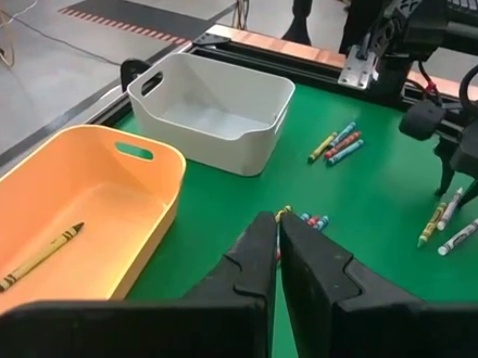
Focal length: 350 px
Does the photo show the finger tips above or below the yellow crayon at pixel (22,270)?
above
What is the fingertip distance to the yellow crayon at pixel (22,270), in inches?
12.4 inches
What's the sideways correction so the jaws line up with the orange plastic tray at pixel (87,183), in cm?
left 19.5 centimetres
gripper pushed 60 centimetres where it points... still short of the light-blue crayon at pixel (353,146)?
no
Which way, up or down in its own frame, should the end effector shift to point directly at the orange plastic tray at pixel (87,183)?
down
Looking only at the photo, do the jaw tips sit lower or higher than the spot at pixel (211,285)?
higher
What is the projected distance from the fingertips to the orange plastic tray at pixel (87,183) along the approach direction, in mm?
277 millimetres
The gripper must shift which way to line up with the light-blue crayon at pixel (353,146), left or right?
right
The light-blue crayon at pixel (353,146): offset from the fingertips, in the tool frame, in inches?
right 5.7 inches / down 3.7 inches / forward 15.5 inches
